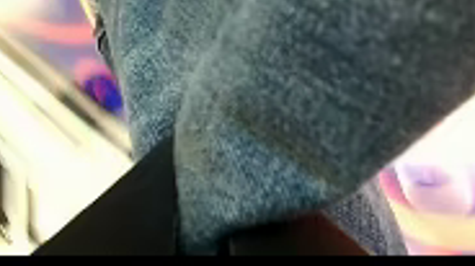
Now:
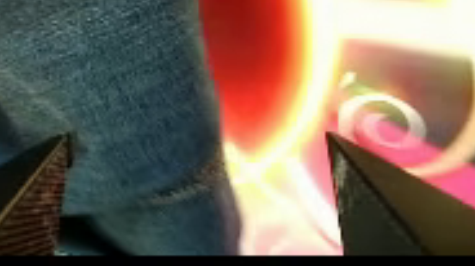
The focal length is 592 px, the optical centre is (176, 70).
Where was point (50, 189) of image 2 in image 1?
on the gripper
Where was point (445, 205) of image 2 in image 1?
on the gripper
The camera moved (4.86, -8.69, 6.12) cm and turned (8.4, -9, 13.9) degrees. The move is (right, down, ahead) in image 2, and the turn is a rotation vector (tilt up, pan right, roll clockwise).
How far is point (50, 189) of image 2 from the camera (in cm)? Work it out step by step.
Match in image 1: it moves with the camera, so can't triangulate
Estimated depth ~ 14.8 cm
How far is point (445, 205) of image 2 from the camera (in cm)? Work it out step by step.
Match in image 1: it moves with the camera, so can't triangulate
Estimated depth ~ 11.8 cm
